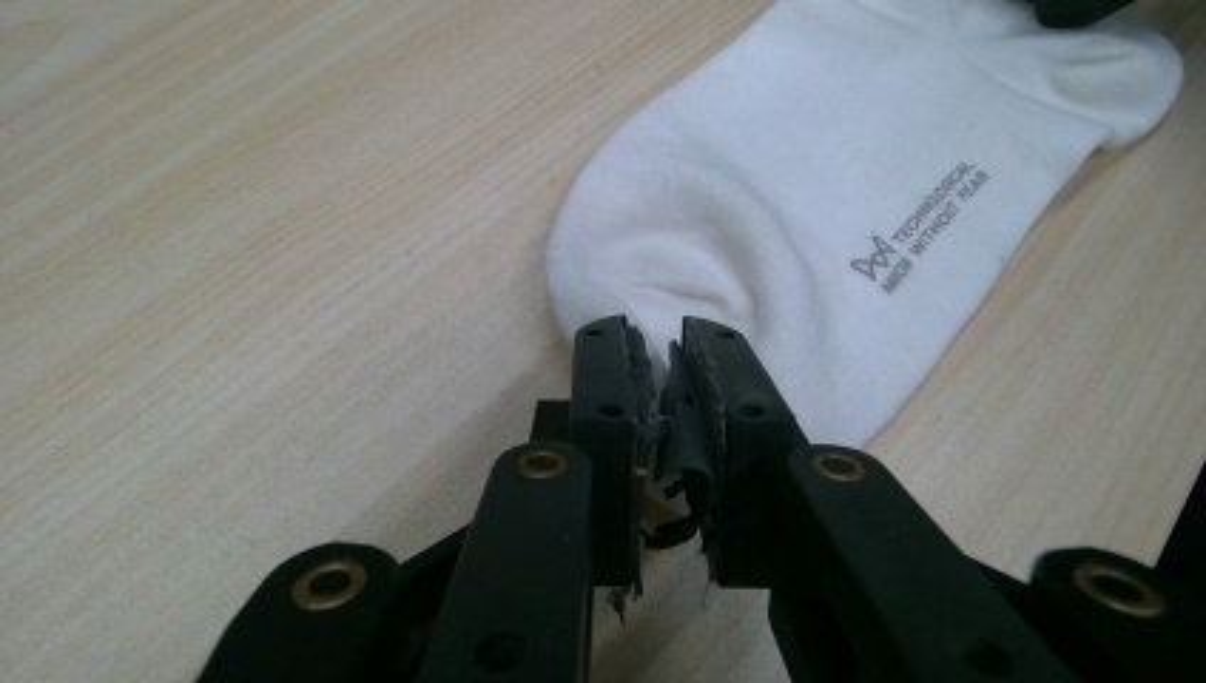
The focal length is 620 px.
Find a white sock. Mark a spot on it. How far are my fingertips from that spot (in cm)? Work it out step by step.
Where the fingertips would meet: at (655, 382), depth ≈ 11.4 cm
White sock: at (809, 203), depth ≈ 13.3 cm
Ahead = object depth - fingertip depth = 13.3 - 11.4 = 1.9 cm
Right of the fingertips ≈ 3.5 cm
Down from the fingertips ≈ -3.7 cm
Total distance = √(ahead² + right² + down²) = √(1.9² + 3.5² + (-3.7)²) = 5.4 cm
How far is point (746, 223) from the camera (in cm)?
11.2
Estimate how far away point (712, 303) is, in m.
0.108
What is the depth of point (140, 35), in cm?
13.9
